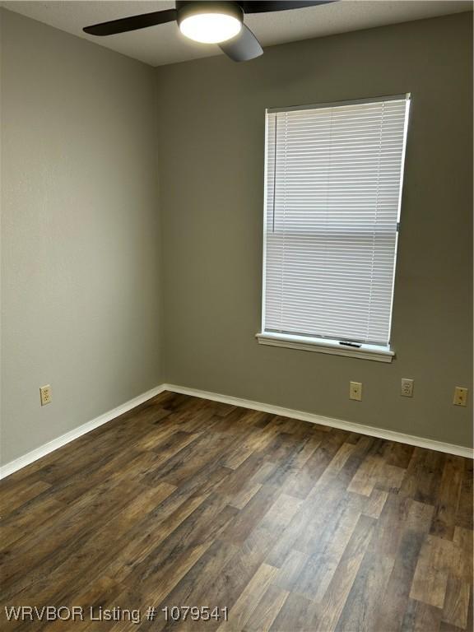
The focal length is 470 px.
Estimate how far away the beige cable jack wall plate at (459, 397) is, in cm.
289.7
